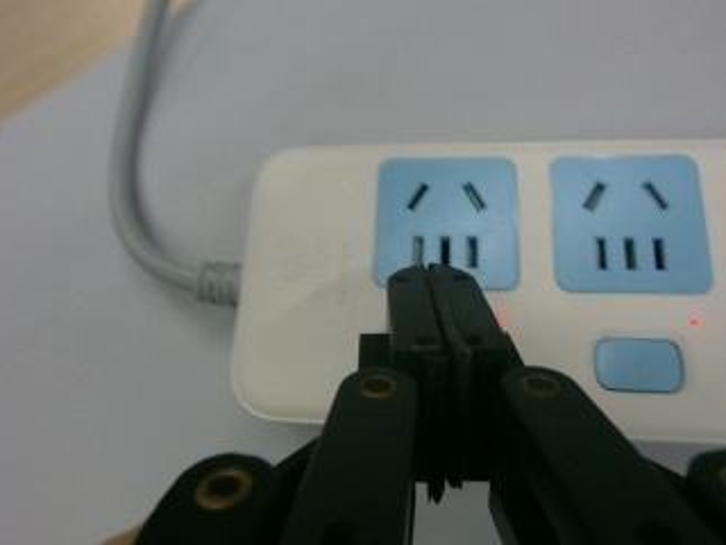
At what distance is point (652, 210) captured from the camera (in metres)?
0.112

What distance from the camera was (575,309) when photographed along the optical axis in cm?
10.9

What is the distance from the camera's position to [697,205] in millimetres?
111

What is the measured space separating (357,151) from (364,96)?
1.96 inches

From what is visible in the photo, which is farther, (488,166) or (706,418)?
(488,166)

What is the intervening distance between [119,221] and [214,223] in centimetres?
2.9

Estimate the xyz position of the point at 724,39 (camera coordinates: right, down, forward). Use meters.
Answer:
(0.119, -0.077, 0.155)

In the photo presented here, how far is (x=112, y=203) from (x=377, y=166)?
9.5cm

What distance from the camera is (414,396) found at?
0.069m

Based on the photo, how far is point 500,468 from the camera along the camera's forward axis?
0.244 feet

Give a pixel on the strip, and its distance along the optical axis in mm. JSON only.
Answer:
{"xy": [631, 228], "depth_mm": 112}

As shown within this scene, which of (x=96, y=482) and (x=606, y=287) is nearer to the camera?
(x=606, y=287)

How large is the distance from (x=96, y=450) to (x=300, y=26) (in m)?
0.159

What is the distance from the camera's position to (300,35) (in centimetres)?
18.3

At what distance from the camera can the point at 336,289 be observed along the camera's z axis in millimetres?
120

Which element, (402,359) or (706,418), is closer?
(402,359)

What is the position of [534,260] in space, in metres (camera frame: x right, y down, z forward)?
(0.040, -0.003, 0.114)

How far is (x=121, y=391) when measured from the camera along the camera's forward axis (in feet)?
0.507
